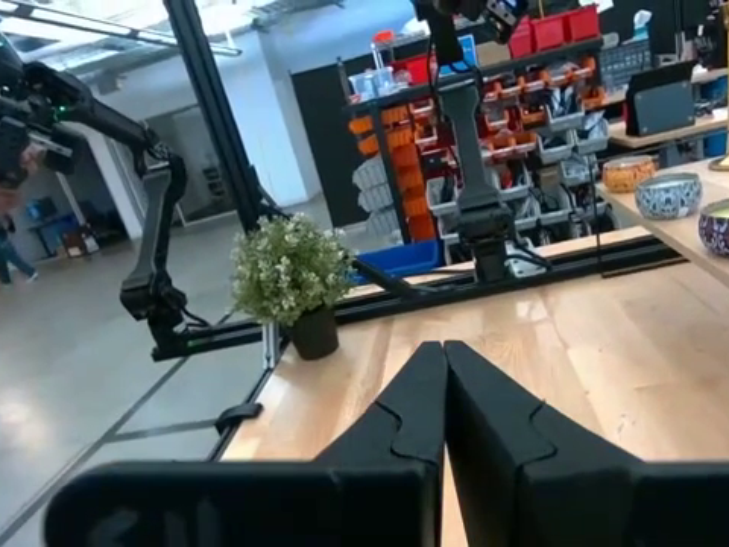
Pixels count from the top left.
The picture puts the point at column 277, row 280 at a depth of 0.7 m.
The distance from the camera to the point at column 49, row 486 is 2.3 m.
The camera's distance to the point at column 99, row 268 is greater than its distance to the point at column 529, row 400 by 5.3 m.
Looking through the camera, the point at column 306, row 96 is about 5.0 m away.
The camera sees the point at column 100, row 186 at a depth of 5.1 m.
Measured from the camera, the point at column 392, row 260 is 2.9 m away.
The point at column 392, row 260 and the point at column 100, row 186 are 3.7 m apart.
